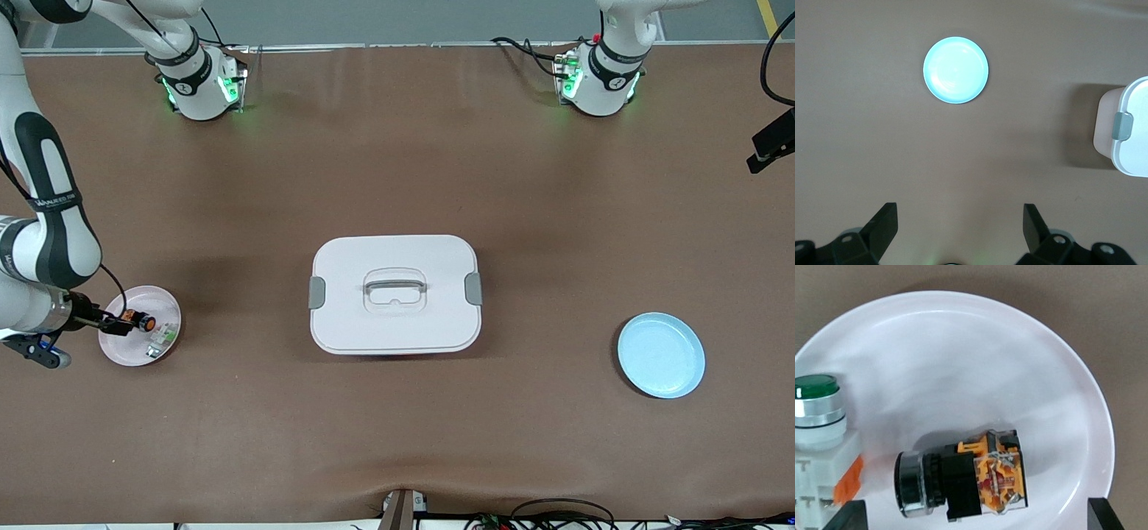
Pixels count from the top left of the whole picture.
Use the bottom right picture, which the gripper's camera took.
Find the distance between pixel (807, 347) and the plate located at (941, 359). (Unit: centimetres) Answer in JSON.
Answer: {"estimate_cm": 6.7}
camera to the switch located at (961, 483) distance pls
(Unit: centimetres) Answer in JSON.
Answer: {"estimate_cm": 19.9}
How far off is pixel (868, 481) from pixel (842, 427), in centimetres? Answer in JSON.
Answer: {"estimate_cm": 4.7}
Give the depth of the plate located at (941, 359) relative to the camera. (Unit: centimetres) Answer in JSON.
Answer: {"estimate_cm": 20.5}
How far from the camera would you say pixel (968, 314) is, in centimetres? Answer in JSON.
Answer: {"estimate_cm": 19.2}
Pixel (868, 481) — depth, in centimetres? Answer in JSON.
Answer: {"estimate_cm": 23.4}
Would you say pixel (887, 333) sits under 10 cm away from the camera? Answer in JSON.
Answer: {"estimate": false}
